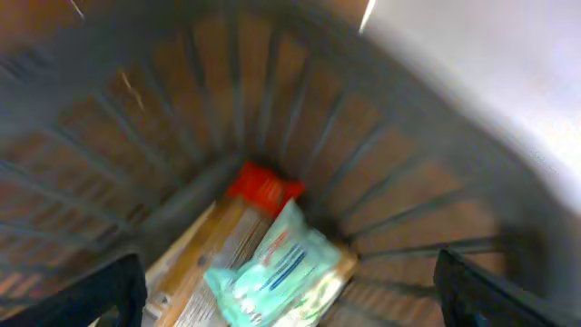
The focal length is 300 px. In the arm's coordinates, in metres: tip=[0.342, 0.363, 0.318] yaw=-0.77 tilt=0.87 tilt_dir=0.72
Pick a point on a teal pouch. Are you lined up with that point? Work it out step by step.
Teal pouch: at (263, 283)
Spot straight below the gripper: (267, 284)
Error right in the image ~ -0.004 m
Error up in the image ~ 0.001 m
Image right, in the arm's axes = (cos(yaw), sin(yaw)) = (cos(-0.77), sin(-0.77)) = (0.718, -0.696)
Image up, in the arm's axes = (-sin(yaw), cos(yaw)) = (0.696, 0.718)
Move = error right * image right + error up * image up = -0.004 * (0.718, -0.696) + 0.001 * (0.696, 0.718) = (-0.002, 0.004) m
Goal = tip + move = (0.342, 0.363) + (-0.002, 0.004) = (0.340, 0.367) m
Distance to move = sqrt((-0.002)**2 + 0.004**2) = 0.004 m
Lined up (within 0.02 m)? 0.004 < 0.02, so yes
